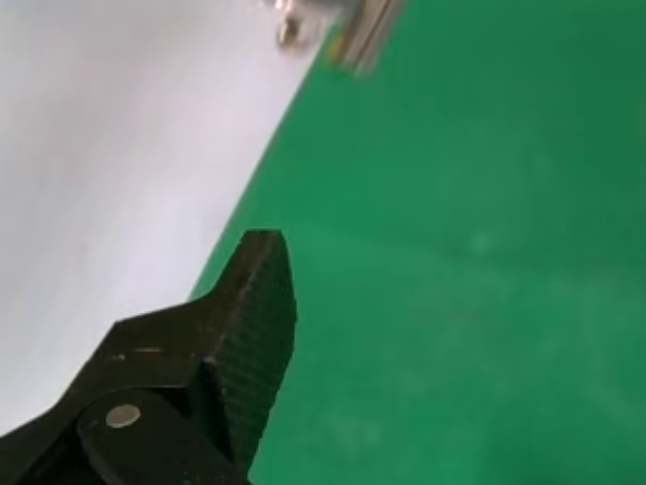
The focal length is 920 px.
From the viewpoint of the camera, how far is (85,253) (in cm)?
48.3

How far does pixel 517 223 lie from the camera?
0.286 m

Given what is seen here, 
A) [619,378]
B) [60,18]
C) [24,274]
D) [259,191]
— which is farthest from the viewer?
[60,18]

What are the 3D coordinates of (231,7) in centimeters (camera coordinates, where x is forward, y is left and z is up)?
(55.4, 5.0, 13.8)

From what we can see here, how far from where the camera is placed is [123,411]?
0.377ft

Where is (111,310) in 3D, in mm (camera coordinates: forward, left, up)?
(461, 95, -31)

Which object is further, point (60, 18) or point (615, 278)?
point (60, 18)

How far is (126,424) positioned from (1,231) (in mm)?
416

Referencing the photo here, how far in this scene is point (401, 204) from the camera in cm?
30.0

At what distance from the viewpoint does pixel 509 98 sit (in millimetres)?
319

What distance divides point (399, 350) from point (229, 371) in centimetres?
14.4

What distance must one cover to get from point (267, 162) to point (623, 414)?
147mm

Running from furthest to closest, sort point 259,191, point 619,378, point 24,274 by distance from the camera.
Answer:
1. point 24,274
2. point 259,191
3. point 619,378

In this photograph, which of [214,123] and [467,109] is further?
[214,123]

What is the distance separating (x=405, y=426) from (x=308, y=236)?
0.241 ft

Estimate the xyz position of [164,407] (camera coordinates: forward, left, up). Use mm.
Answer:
(115, 18, -19)

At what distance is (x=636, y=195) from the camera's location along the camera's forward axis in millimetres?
284

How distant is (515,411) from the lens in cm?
25.2

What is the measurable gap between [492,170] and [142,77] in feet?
0.951

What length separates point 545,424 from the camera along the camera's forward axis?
24.7 centimetres

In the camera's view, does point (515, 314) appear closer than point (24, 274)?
Yes

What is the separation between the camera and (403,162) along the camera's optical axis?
0.310 m

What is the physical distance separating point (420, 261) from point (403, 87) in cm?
7.7
